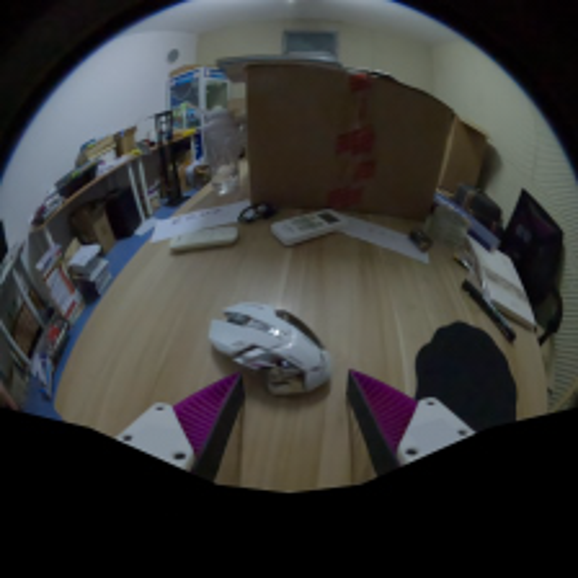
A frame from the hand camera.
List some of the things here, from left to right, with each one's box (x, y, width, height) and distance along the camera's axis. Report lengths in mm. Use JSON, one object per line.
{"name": "white paper sheet", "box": [152, 201, 98, 42], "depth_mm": 417}
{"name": "white remote control", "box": [170, 227, 67, 26], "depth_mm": 350}
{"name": "clear plastic bottle", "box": [204, 111, 36, 85], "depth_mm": 410}
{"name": "white computer mouse", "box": [209, 302, 121, 93], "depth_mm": 188}
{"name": "cardboard box", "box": [245, 65, 209, 154], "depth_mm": 335}
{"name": "white remote control", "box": [271, 209, 75, 36], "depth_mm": 362}
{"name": "white paper sheet", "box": [341, 217, 87, 46], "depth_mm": 396}

